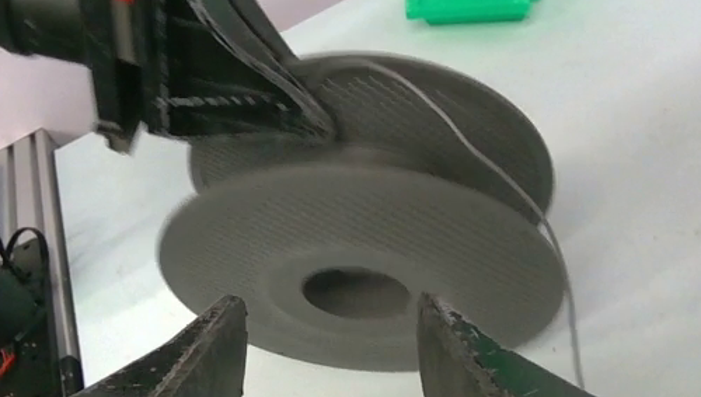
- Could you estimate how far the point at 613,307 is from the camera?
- 0.372 meters.
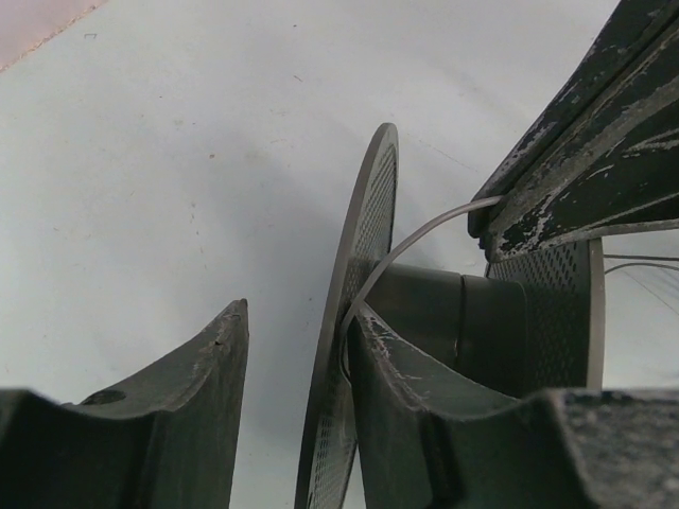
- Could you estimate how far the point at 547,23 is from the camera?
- 0.406 meters.
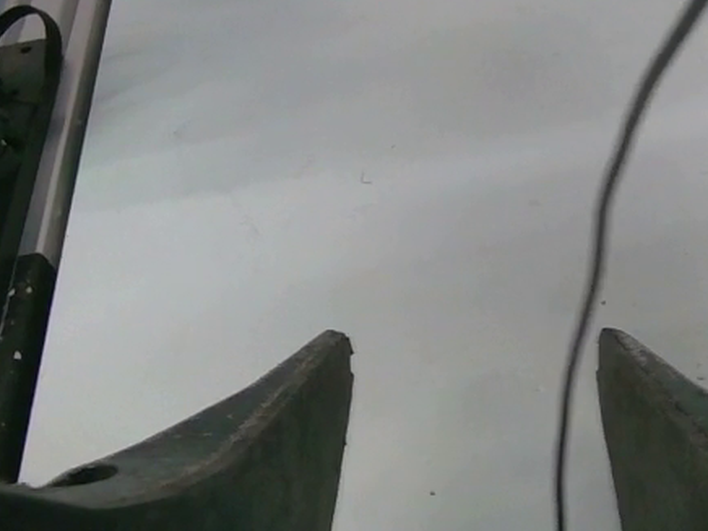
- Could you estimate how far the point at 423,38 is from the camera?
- 0.369 meters.
